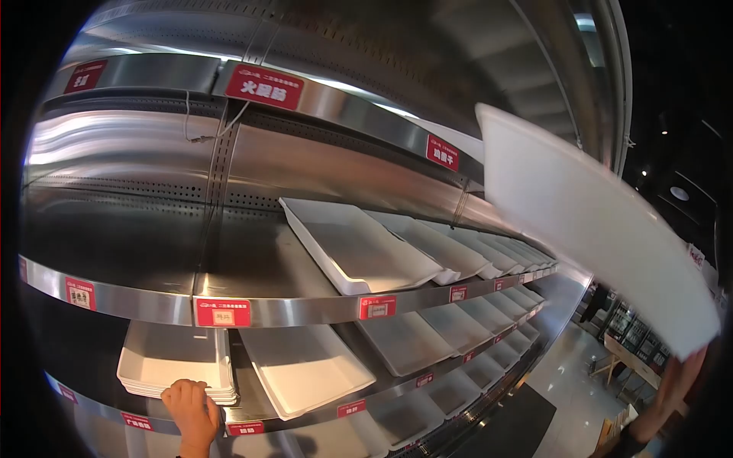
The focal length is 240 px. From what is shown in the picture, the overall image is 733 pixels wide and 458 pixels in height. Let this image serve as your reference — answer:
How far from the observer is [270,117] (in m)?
0.557

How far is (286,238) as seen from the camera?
561 millimetres

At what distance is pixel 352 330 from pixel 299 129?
0.679 metres

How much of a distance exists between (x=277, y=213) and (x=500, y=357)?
1.601 metres

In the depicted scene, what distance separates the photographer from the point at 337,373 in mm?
524

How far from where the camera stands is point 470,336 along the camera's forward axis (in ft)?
2.795

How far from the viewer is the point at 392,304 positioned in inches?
16.65

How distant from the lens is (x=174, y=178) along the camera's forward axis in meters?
0.456

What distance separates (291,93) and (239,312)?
0.914 feet

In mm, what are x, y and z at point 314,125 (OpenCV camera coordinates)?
(-184, -327, 635)

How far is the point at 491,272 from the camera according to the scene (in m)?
0.685

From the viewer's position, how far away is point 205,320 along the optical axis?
0.775 ft

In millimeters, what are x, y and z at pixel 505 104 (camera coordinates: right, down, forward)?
(697, -700, 982)

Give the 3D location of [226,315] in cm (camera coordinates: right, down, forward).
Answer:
(-20.1, 10.9, 25.6)

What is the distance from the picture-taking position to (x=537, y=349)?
56.20 inches
